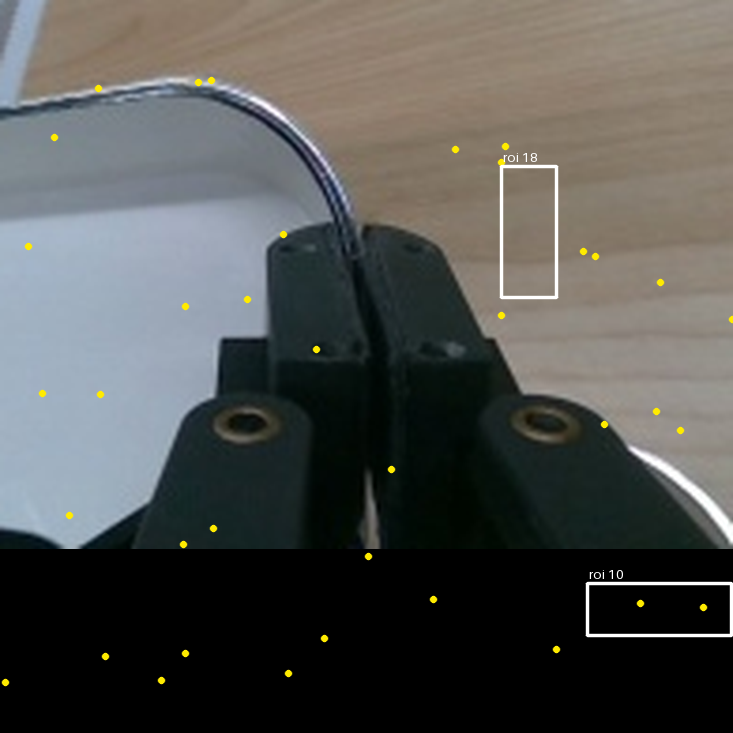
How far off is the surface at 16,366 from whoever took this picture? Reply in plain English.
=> Its depth is about 0.132 m.
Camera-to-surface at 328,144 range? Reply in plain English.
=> About 0.228 m from the camera.
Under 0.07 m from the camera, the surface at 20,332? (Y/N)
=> N.
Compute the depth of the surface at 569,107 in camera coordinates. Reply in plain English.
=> It's 0.208 m away.
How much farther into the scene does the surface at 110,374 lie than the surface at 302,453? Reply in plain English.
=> 0.060 m more distance.
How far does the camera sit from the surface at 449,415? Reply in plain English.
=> Close to 0.075 m.
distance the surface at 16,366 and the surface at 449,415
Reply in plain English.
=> I get 0.087 m.
